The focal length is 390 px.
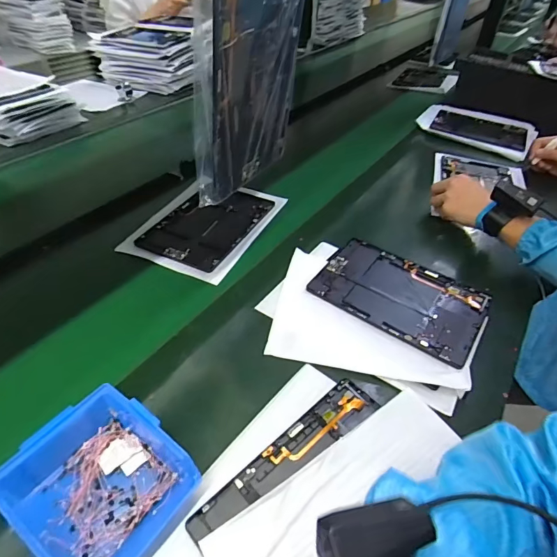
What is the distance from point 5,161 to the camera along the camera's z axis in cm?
93.1

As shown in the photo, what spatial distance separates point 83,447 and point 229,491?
0.509ft

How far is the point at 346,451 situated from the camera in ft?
1.390

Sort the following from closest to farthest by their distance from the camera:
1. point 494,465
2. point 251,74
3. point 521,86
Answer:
point 494,465, point 251,74, point 521,86

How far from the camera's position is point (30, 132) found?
3.068ft

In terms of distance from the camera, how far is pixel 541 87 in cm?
97.9

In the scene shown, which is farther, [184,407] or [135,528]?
[184,407]

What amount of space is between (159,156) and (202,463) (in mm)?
823

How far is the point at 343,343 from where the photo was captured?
1.727 feet

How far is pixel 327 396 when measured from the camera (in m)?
0.470

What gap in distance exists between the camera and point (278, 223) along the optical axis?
0.728 meters

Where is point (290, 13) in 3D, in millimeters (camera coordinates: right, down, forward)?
(12, -279, 416)

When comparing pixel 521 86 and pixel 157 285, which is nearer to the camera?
pixel 157 285

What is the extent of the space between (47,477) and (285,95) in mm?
494

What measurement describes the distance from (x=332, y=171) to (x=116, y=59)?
2.800 ft

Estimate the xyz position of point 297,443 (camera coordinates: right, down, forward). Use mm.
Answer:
(21, 179, 428)

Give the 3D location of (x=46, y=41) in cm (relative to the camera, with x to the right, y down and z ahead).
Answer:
(-123.0, -125.6, 209.1)

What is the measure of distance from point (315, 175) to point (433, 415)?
2.216 feet

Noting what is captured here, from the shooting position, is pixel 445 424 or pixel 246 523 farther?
pixel 445 424

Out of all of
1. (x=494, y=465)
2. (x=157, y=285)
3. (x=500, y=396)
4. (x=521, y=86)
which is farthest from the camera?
(x=521, y=86)

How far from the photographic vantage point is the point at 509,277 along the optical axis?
646 millimetres

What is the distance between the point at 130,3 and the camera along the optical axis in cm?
157.9

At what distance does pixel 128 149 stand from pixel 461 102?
92.4cm
